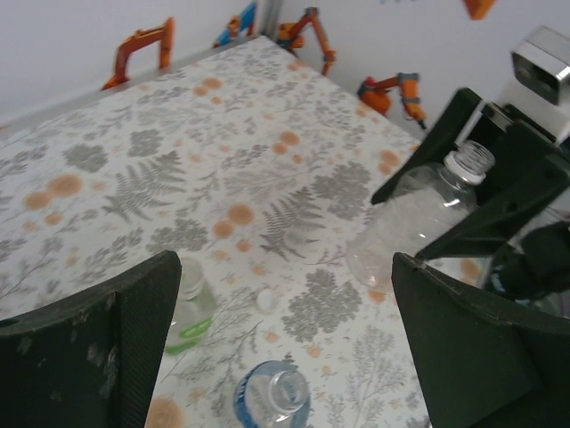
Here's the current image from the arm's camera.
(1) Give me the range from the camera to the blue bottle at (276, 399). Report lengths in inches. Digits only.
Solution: 10.7
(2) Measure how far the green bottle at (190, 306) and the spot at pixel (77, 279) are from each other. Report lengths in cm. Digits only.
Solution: 19.8
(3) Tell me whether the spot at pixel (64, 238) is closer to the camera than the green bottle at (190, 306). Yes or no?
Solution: No.
